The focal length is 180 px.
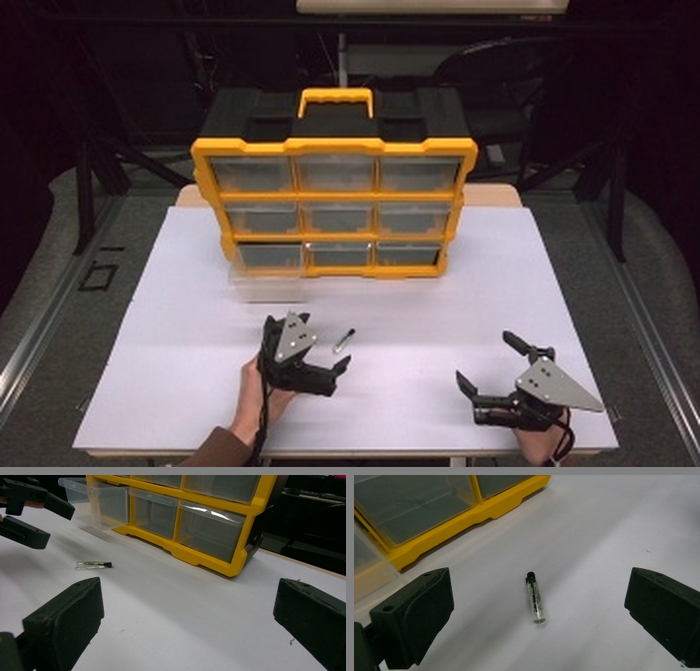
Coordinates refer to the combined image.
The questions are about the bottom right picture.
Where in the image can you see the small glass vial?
(535, 599)

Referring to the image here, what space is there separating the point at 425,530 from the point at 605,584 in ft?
0.666

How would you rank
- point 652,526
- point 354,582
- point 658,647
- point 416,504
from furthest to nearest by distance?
point 652,526, point 416,504, point 354,582, point 658,647

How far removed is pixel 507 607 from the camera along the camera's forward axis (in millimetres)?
160

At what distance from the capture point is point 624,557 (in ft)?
0.631

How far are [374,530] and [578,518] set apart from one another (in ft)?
0.760

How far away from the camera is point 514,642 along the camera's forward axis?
0.457ft

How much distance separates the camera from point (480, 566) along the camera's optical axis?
0.640ft

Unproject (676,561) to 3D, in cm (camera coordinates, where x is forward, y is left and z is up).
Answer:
(18.4, -15.6, 1.2)

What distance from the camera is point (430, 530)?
0.667 ft

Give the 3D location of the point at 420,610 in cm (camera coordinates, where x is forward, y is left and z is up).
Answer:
(6.9, 4.2, -1.5)

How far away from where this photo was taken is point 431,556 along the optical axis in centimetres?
21.1

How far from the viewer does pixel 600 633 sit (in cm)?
14.0

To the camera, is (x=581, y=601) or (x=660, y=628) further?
(x=581, y=601)

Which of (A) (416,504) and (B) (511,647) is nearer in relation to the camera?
(B) (511,647)

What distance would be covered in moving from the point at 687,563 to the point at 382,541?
0.310 metres

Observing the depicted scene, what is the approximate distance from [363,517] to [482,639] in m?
0.148

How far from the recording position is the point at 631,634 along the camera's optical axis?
138 millimetres
